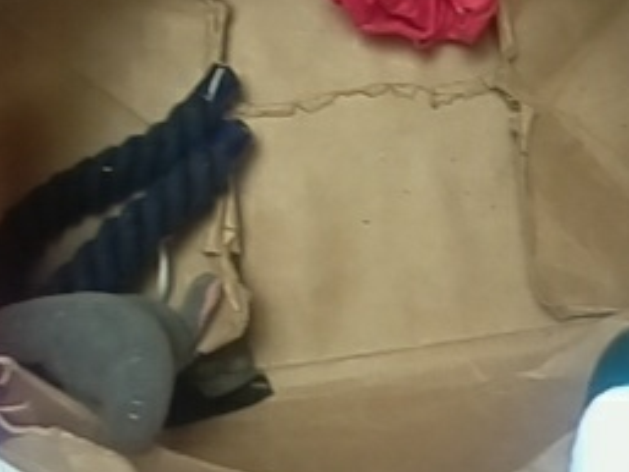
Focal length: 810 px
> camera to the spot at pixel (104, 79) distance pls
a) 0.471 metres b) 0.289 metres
b
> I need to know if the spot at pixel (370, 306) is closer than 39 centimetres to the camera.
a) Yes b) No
a
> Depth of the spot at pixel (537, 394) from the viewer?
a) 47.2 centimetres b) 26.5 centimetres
b
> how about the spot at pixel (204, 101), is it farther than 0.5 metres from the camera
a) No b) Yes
a
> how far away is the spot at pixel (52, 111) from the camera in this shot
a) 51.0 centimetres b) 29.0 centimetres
b
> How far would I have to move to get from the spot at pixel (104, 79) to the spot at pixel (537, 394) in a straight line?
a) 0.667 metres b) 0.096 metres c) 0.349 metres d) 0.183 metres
d
